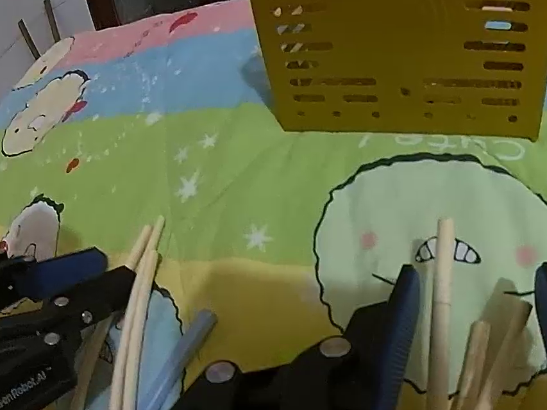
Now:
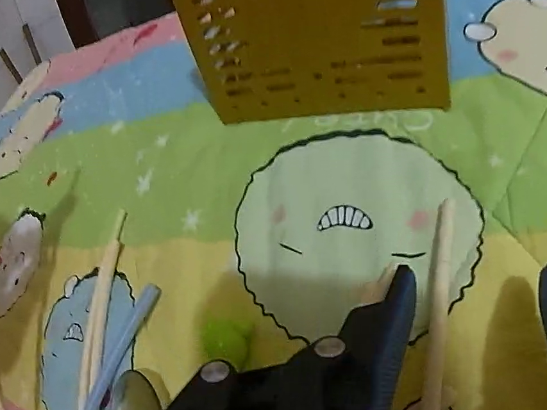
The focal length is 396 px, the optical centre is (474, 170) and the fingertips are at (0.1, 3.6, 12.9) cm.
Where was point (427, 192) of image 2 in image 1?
[531, 227]
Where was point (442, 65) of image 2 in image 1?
[540, 94]
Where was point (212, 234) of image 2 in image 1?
[283, 256]
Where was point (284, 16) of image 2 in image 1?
[378, 22]
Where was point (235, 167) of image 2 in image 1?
[303, 181]
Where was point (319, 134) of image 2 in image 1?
[403, 154]
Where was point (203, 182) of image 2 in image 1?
[264, 194]
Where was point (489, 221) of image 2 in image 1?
out of view
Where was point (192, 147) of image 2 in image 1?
[247, 152]
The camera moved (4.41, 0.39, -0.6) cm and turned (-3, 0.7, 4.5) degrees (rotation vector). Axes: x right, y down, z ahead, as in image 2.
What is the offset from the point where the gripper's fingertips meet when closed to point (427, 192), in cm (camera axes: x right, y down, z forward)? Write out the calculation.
In image 1: (531, 227)
Lens distortion: small
With the camera's turn undone = (531, 227) rotated by (3, -0.7, -4.5) degrees = (529, 202)
Parallax in x = 529 - 427 = 102 px
Pixels from centre = 529 - 474 = 55 px
Depth = (focal length · move right - pixels from centre · move ahead) / parallax = (396 · 4.41 - 55 · (-0.6)) / 102 = (1746.36 - (-33)) / 102 = 1779.36 / 102 = 17.4 cm
Right of the camera = (x - centre x) · depth / focal length = (427 - 474) · 17.4 / 396 = -2.1 cm
Down from the camera = (y - centre y) · depth / focal length = (192 - 170) · 17.4 / 396 = 1.0 cm
From the fingertips = (right, down, depth) - fingertips = (-2.1, 1.0, 17.4) - (0.1, 3.6, 12.9) = (-2.2, -2.6, 4.5) cm
Would closing now pinch that exact spot? no
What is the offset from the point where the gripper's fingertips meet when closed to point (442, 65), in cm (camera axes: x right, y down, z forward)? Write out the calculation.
In image 1: (540, 94)
Lens distortion: small
With the camera's turn undone = (540, 94) rotated by (3, -0.7, -4.5) degrees = (529, 68)
Parallax in x = 529 - 442 = 87 px
Pixels from centre = 529 - 474 = 55 px
Depth = (focal length · move right - pixels from centre · move ahead) / parallax = (396 · 4.41 - 55 · (-0.6)) / 87 = (1746.36 - (-33)) / 87 = 1779.36 / 87 = 20.5 cm
Right of the camera ≈ -1.7 cm
Down from the camera ≈ -5.6 cm
From the fingertips = (right, down, depth) - fingertips = (-1.7, -5.6, 20.5) - (0.1, 3.6, 12.9) = (-1.8, -9.2, 7.6) cm
Would closing now pinch that exact spot? no
